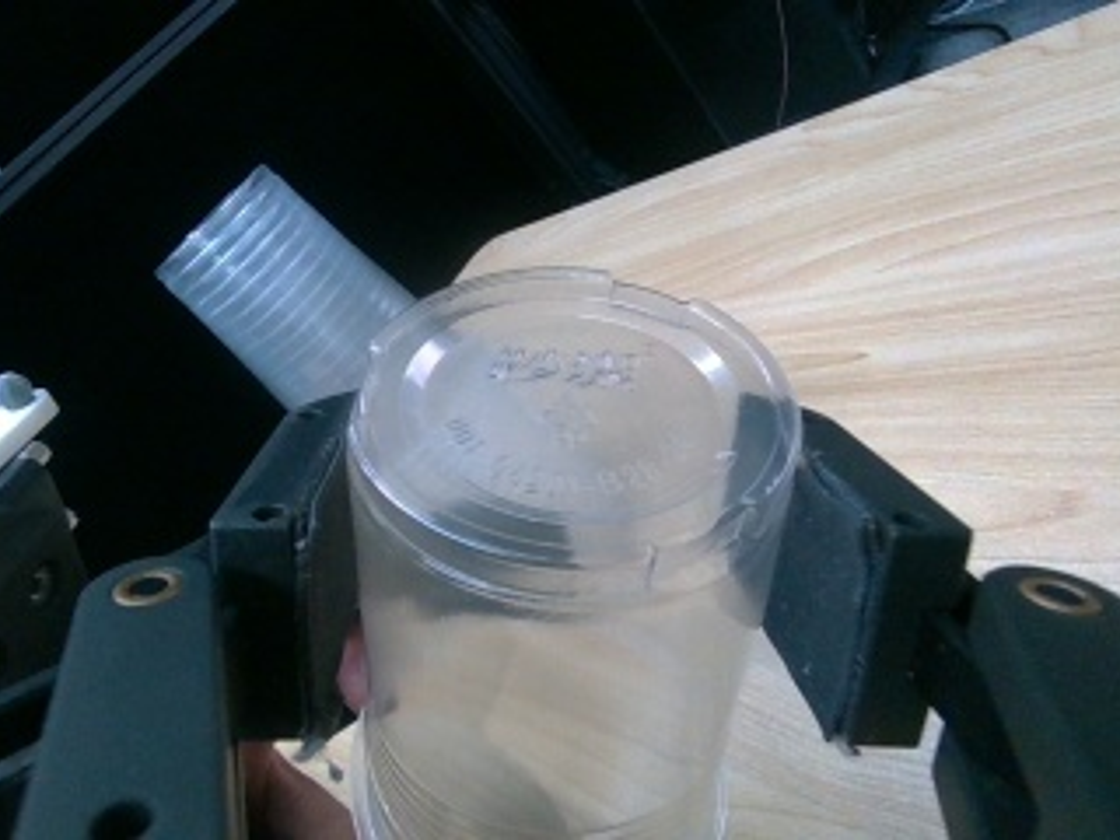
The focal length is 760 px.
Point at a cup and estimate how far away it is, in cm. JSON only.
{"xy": [554, 526], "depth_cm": 7.6}
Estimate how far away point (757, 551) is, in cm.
8.1
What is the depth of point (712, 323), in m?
0.099
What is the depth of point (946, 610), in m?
0.073
